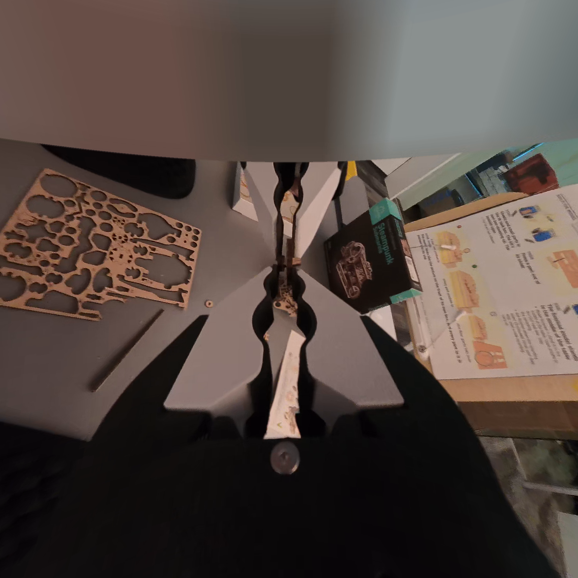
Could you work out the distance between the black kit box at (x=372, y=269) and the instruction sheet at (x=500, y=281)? approx. 7.7 inches
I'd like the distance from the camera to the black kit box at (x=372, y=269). approx. 17.7 inches
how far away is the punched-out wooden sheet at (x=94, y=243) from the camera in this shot approx. 11.0 inches
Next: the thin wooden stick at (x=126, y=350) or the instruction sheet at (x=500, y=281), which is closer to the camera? the thin wooden stick
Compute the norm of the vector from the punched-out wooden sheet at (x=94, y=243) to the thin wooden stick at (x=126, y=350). approx. 5.1 inches
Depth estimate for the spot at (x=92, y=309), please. approx. 10.2 inches
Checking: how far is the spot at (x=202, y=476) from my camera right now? approx. 1.9 inches
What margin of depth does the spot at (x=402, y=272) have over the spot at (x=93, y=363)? approx. 6.0 inches
